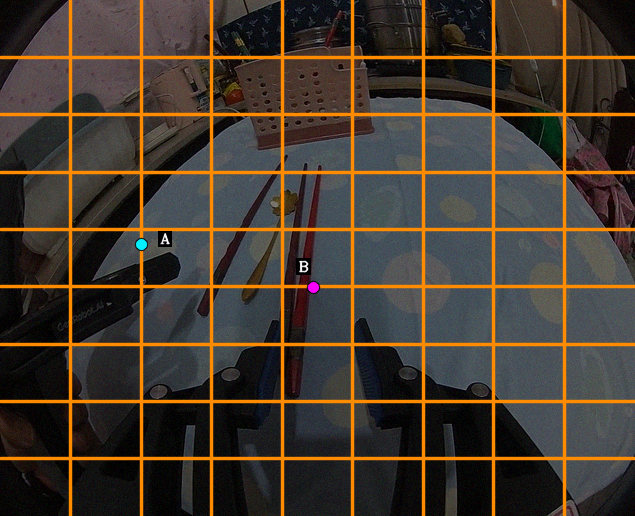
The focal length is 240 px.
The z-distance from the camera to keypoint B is 6.3 inches.
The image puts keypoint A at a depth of 10.1 inches.
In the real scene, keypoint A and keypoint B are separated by 9.8 inches, point to point.
